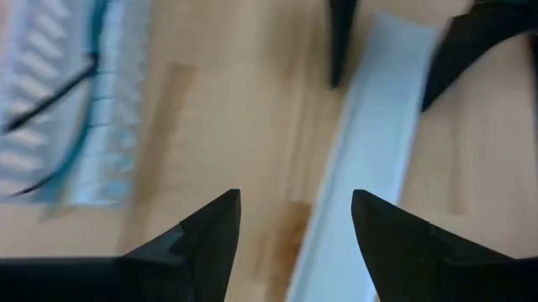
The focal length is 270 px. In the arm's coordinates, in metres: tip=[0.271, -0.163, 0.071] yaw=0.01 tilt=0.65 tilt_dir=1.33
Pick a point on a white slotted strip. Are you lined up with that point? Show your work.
White slotted strip: pixel (53, 72)
Going straight down, the gripper lands at: (261, 214)
Gap right in the picture ≈ -0.153 m
Gap up in the picture ≈ 0.098 m
Picture right, in the arm's axes = (cos(yaw), sin(yaw)) = (cos(0.01), sin(0.01)) = (1.000, 0.010)
Picture up, in the arm's axes = (-sin(yaw), cos(yaw)) = (-0.010, 1.000)
Move = gap right · picture right + gap up · picture up = -0.153 · (1.000, 0.010) + 0.098 · (-0.010, 1.000) = (-0.154, 0.096) m
New position = tip + move = (0.271, -0.163) + (-0.154, 0.096) = (0.117, -0.067) m
Distance to move = √((-0.154)² + 0.096²) = 0.181 m
Lined up (within 0.02 m)? 0.181 ≥ 0.02, so no
